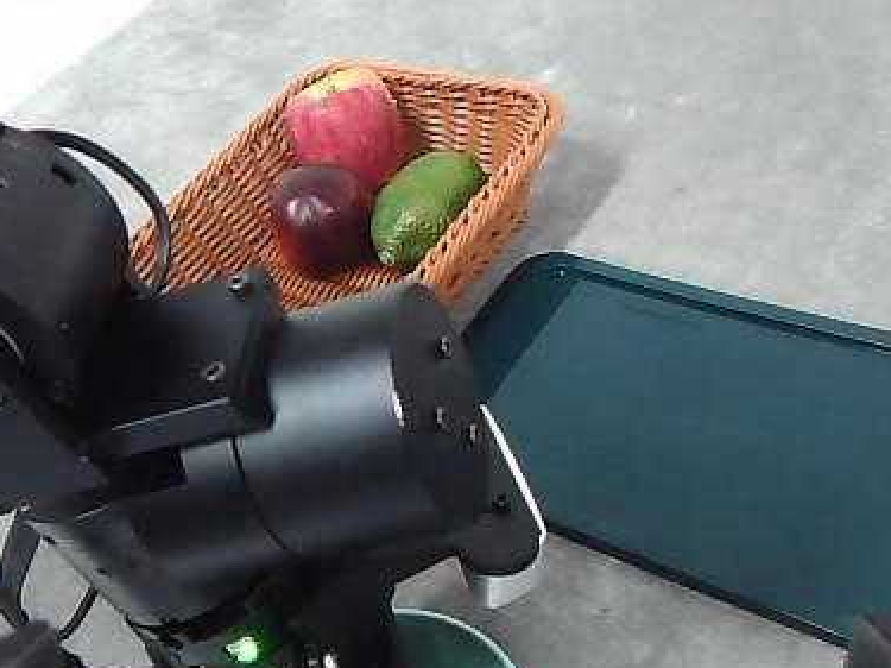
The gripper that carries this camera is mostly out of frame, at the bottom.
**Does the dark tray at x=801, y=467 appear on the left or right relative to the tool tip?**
To center on the dark tray at x=801, y=467, the arm must translate right.

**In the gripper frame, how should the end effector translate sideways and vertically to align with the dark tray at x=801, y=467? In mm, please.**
The in-plane displacement from the gripper axis to the dark tray at x=801, y=467 amounts to 155 mm to the right and 131 mm down.

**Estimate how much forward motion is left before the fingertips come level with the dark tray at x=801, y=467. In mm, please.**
In the gripper's forward direction, the gap from the tips to the dark tray at x=801, y=467 measures 329 mm.

